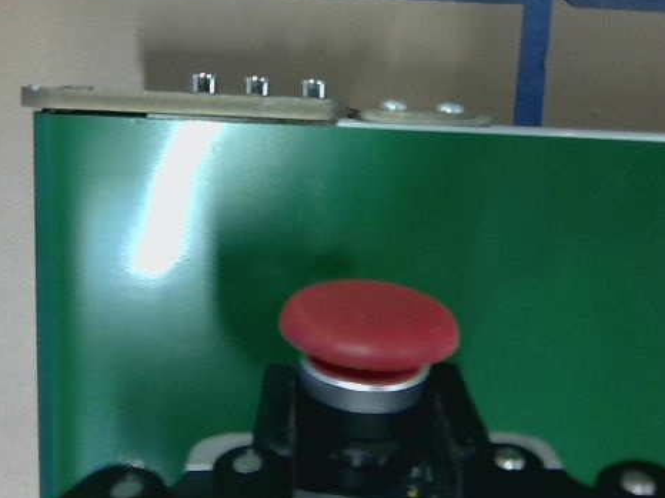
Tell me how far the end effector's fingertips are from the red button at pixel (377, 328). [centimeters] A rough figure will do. 3 cm.
